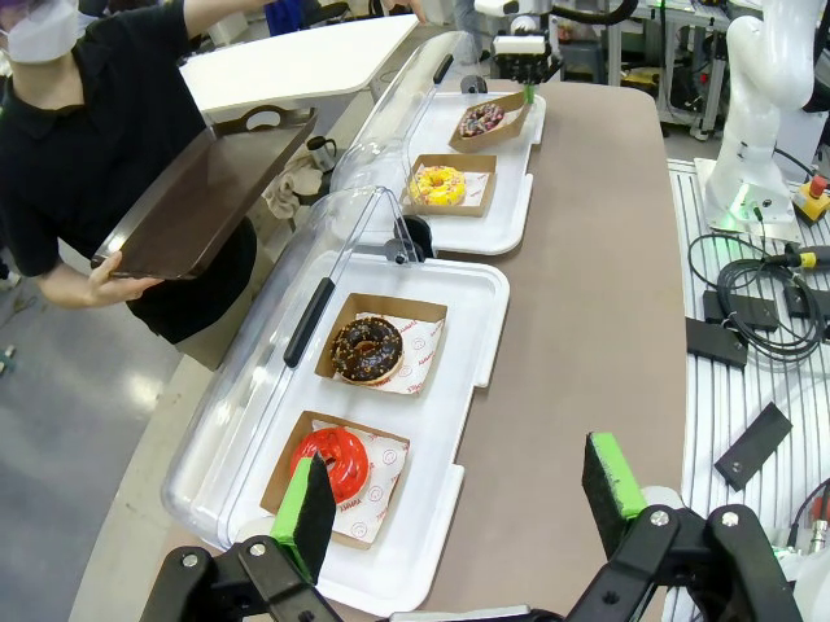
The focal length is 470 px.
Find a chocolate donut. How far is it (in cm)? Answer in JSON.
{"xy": [367, 349], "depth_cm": 58.7}
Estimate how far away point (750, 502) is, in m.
0.516
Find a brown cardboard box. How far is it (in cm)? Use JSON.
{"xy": [468, 162], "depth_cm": 77.8}
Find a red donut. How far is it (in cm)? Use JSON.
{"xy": [341, 450], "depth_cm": 50.5}
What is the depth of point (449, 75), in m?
1.016
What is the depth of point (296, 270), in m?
0.469
